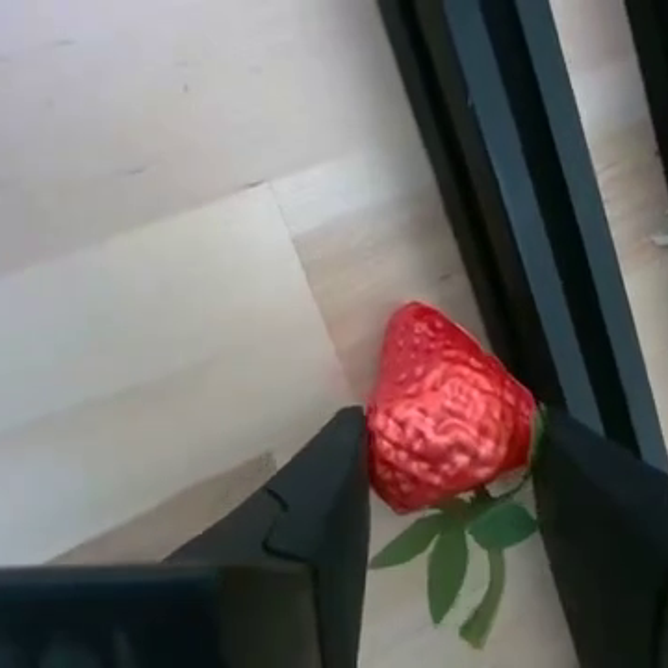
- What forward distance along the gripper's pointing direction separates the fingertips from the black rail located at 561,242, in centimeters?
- 0.7 centimeters
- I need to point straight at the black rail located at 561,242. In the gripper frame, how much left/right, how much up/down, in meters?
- right: 0.016 meters, up: 0.034 meters
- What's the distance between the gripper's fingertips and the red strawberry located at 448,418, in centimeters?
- 1.7 centimeters
